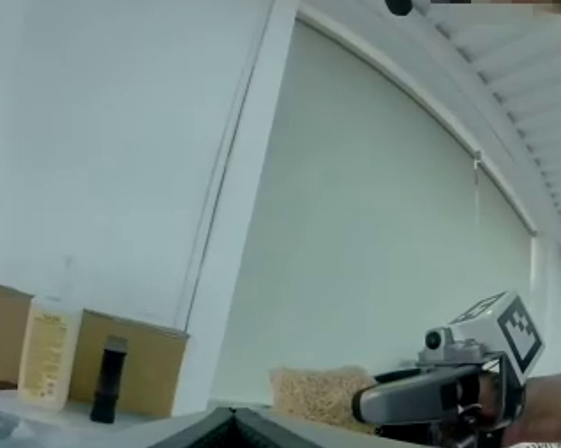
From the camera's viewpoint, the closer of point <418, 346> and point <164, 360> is point <164, 360>.
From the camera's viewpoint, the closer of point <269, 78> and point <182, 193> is point <182, 193>.
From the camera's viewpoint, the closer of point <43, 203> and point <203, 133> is point <43, 203>.
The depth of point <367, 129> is one hundred thirty-three centimetres.
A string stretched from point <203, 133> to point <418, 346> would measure one hundred thirty-nine centimetres.
